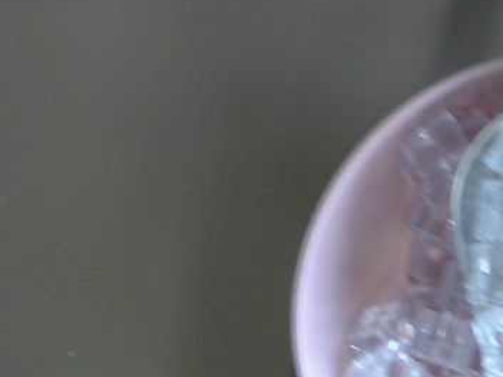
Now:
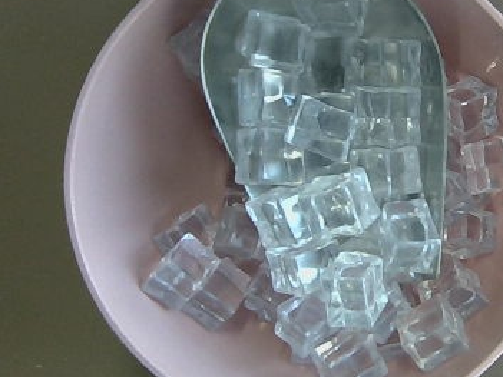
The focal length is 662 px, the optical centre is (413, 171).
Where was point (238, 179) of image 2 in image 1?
[468, 295]
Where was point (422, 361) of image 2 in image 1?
out of view
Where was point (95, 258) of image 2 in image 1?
[312, 369]
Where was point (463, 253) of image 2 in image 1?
out of view
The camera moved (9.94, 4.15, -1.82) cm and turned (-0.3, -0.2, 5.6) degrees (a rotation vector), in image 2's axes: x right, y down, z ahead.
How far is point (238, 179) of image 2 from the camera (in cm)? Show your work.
In image 1: (468, 295)
Lens distortion: small
With the camera's turn undone = (468, 295) rotated by (0.3, 0.2, -5.6) degrees = (482, 285)
Parallax in x = 482 − 238 = 244 px
Pixels from centre = 482 − 413 = 69 px
Depth = (focal length × move right − pixels from centre × move ahead) ÷ parallax = (662 × 9.94 − 69 × (-1.82)) ÷ 244 = (6580.28 − (-125.58)) ÷ 244 = 6705.86 ÷ 244 = 27.5 cm
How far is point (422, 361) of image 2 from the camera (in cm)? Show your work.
In image 1: out of view, so can't triangulate
Depth by eye ≈ 28.6 cm
